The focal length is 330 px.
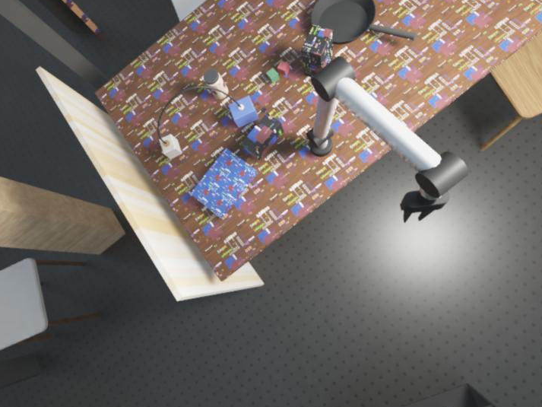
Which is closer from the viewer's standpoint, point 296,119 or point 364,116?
point 364,116

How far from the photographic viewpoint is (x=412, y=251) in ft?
6.430

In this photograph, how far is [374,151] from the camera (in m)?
1.174

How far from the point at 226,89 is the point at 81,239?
1420 millimetres

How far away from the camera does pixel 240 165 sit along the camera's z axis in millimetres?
1220

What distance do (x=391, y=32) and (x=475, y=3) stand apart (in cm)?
33.2

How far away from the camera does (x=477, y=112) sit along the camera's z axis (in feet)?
6.743

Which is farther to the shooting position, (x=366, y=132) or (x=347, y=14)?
(x=347, y=14)

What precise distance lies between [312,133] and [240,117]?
1.001 ft

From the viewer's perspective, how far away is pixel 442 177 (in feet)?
2.026

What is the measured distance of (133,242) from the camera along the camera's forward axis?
7.575 ft

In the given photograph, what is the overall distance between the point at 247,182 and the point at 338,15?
2.480 feet

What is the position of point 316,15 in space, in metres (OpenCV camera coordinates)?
(0.178, -0.740, 1.304)

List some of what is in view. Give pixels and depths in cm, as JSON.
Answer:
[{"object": "book", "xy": [223, 182], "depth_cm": 121.8}, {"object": "jar", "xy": [215, 82], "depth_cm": 122.5}, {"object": "box", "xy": [317, 50], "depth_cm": 112.3}, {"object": "pan", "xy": [350, 15], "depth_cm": 129.7}]

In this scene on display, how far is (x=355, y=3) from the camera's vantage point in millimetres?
1304

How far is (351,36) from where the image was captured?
1.278 meters

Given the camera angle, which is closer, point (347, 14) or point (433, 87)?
point (433, 87)

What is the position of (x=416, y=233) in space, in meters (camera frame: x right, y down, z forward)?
(0.868, 0.182, 1.976)
